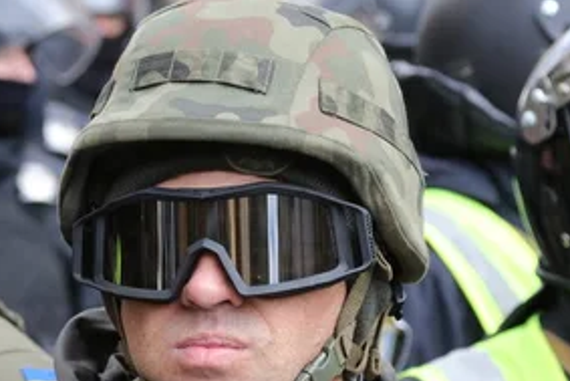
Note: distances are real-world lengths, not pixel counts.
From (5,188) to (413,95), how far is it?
1685mm

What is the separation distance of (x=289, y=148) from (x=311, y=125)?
0.06m

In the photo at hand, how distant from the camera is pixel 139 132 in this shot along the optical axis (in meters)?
2.32

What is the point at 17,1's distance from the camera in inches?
254

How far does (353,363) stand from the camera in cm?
250

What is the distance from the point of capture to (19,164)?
6039 millimetres

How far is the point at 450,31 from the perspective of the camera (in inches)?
191

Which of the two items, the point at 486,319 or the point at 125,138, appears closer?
the point at 125,138

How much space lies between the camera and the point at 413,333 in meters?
4.03

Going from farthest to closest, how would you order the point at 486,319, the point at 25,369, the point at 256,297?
the point at 486,319
the point at 25,369
the point at 256,297

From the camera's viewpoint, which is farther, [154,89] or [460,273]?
[460,273]

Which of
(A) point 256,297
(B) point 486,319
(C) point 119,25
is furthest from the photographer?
(C) point 119,25

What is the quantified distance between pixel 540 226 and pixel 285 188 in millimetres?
1343

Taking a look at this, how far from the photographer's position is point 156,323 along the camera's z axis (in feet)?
7.70

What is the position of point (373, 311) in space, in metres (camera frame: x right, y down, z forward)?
(0.12, 0.17, 2.53)

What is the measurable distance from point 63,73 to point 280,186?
5572 millimetres

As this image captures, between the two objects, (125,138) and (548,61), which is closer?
(125,138)

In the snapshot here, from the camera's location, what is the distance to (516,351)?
3.33 meters

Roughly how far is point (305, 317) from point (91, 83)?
27.9 feet

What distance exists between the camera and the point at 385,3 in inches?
268

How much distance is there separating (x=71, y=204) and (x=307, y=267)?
1.22 feet

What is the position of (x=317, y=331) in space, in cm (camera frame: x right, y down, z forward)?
(4, 18, 240)

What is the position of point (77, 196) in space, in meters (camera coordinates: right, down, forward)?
(-0.28, 0.01, 2.51)
